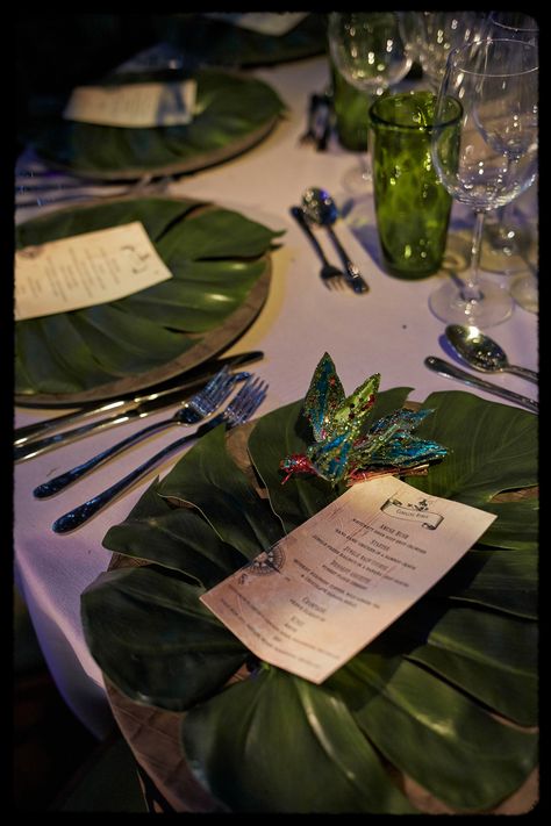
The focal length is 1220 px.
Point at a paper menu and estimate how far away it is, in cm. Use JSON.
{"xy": [345, 574], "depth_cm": 75.0}
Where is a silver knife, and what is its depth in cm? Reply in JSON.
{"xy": [135, 401], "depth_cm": 94.7}
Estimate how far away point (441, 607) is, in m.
0.738
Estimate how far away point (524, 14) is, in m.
1.032
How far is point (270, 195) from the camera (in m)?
1.213
